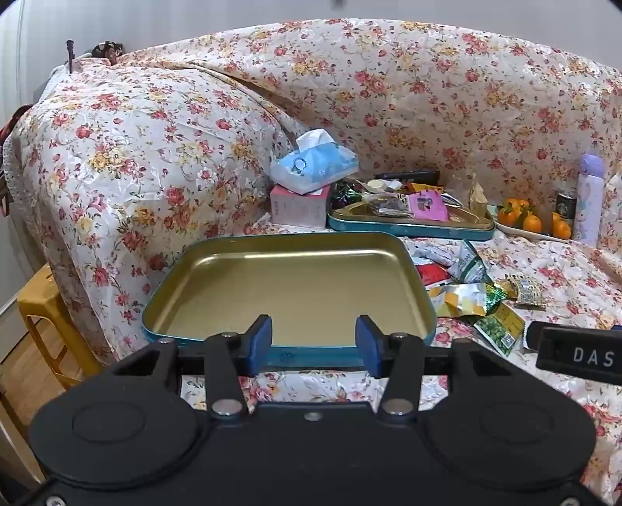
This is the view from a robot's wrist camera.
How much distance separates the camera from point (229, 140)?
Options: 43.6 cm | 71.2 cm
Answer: 43.6 cm
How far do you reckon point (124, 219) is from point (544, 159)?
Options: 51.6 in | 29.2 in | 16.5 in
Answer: 29.2 in
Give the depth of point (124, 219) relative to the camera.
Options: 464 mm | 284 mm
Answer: 284 mm
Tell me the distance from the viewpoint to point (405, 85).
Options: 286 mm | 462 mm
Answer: 462 mm
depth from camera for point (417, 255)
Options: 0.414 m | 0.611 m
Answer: 0.414 m
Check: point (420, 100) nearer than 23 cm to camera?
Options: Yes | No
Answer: No
